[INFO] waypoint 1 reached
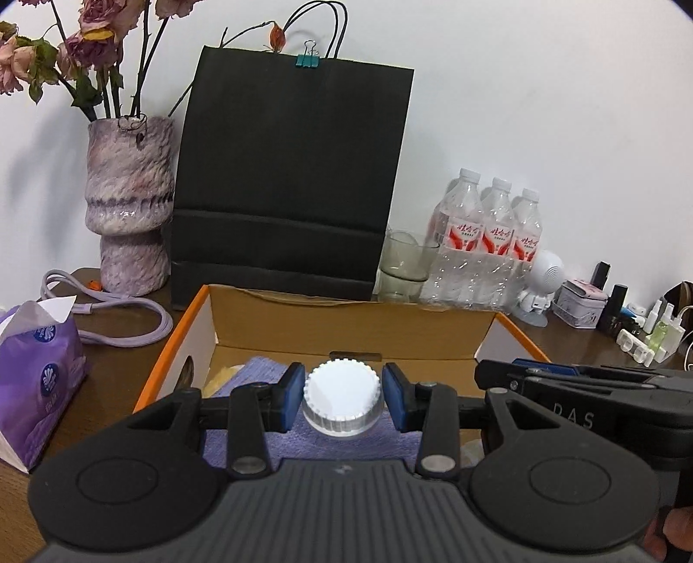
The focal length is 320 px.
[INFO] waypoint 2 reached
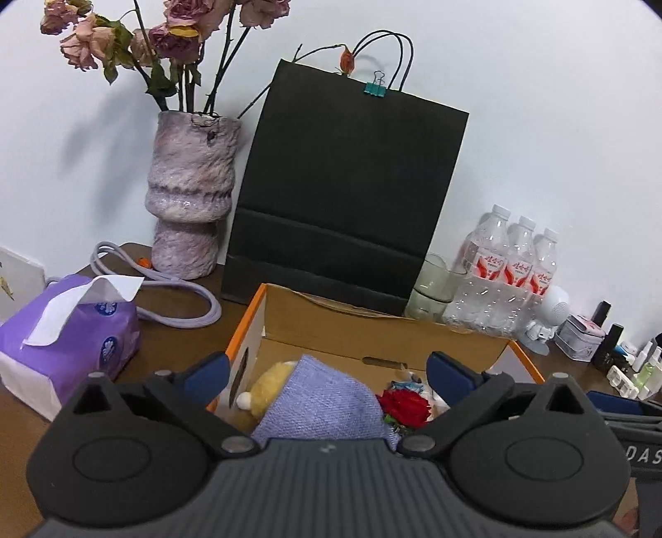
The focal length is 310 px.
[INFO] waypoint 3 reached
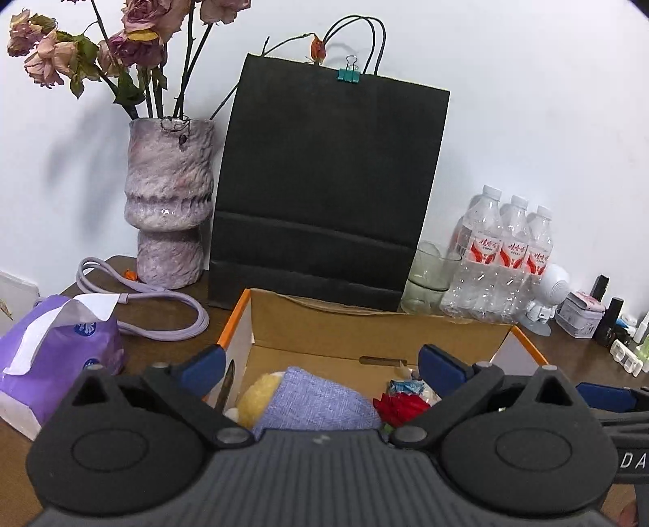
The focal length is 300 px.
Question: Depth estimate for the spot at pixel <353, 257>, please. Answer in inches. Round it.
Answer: 15 inches

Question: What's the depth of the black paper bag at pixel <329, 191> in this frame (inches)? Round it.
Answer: 14 inches

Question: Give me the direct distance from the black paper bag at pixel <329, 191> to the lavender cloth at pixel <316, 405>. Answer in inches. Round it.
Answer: 10 inches

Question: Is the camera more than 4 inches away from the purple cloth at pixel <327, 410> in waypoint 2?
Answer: yes

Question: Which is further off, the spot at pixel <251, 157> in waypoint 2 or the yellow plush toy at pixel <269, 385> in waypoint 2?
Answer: the spot at pixel <251, 157> in waypoint 2

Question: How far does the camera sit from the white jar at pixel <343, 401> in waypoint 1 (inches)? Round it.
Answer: 5 inches

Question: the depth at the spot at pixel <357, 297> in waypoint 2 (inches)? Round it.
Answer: 17 inches

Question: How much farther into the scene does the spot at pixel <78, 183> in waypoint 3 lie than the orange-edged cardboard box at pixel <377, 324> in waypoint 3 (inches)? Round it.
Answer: 5 inches

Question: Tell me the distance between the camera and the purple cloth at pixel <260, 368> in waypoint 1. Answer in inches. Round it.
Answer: 8 inches

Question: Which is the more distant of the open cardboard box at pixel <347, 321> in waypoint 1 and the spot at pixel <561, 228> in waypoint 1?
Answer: the spot at pixel <561, 228> in waypoint 1

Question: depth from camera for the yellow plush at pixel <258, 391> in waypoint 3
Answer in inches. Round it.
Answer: 8 inches

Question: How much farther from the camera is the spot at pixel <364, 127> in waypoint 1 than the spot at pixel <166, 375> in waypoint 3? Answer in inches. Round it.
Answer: 10 inches

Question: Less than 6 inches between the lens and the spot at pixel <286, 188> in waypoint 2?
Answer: no

